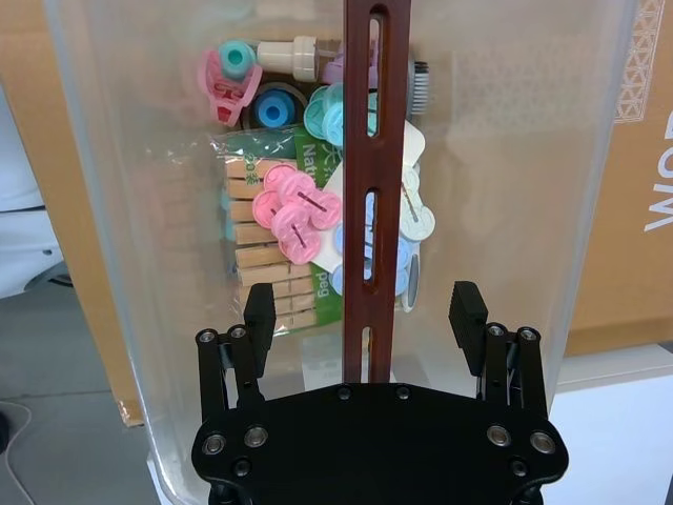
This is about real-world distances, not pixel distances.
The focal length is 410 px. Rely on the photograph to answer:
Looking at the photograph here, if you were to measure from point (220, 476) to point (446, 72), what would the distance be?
11.10 inches

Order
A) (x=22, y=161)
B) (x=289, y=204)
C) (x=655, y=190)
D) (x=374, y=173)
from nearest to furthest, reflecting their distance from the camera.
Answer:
(x=374, y=173), (x=289, y=204), (x=655, y=190), (x=22, y=161)

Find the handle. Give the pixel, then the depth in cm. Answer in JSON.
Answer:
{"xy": [368, 158], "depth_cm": 14.2}

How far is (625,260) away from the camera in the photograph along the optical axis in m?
0.371

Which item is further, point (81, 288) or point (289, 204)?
point (81, 288)

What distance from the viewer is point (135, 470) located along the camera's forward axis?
1.019 m

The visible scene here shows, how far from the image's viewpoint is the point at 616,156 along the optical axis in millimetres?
332

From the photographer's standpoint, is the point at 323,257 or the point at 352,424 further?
the point at 323,257

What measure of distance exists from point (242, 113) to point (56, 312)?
81.1 cm

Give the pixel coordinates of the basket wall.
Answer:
(138, 210)

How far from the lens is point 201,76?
0.243 m

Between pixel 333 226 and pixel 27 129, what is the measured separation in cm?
21.1

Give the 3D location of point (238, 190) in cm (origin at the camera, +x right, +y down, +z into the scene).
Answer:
(-6.0, -3.9, 25.8)

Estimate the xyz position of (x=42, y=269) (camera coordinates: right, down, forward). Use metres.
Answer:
(-0.404, 0.023, 0.566)

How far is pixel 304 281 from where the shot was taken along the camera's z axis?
29.2 cm

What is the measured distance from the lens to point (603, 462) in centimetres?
41.2

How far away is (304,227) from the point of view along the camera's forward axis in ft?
0.826

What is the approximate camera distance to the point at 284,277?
28.6 centimetres

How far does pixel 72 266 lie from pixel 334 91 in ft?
0.760
